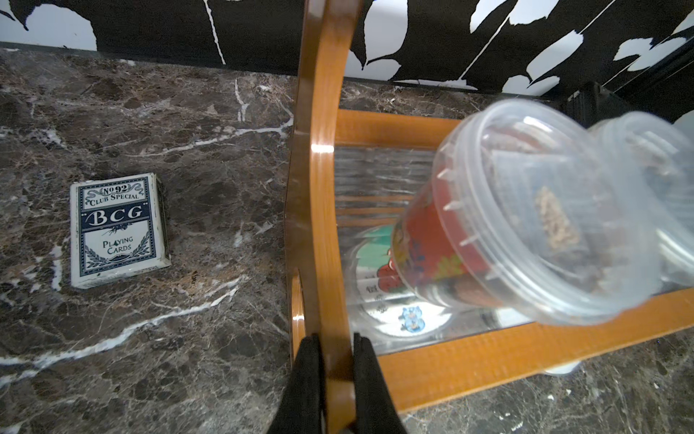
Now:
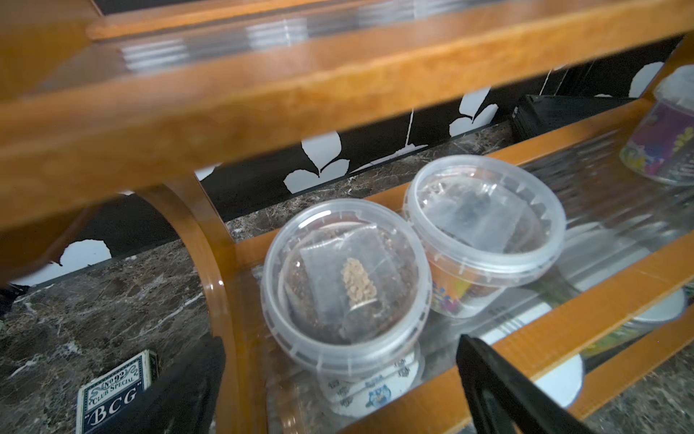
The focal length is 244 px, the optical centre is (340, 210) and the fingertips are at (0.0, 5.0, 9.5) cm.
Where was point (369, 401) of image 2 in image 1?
[402, 316]
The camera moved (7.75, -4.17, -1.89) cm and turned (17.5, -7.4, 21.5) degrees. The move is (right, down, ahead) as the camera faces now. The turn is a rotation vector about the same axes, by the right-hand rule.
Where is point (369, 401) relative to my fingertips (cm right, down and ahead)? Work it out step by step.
Same point in image 1: (402, 316)
Lens distortion: small
Without the rotation = (402, 316) rotated by (-17.5, 7.4, -21.5) degrees = (513, 382)
Parallax in x = 513 - 369 = 144 px
Pixels from centre = 513 - 340 = 173 px
Depth = (focal length * move right - pixels from centre * move ahead) / parallax = (244 * 7.75 - 173 * (-1.89)) / 144 = (1891 - (-326.97)) / 144 = 2217.97 / 144 = 15.4 cm
Right of the camera: about 1.8 cm
Down from the camera: about 11.3 cm
Offset = (right, down, depth) - fingertips = (1.8, 11.3, 15.4) - (0.0, 5.0, 9.5) = (1.8, 6.3, 5.9) cm
Between the fingers? no
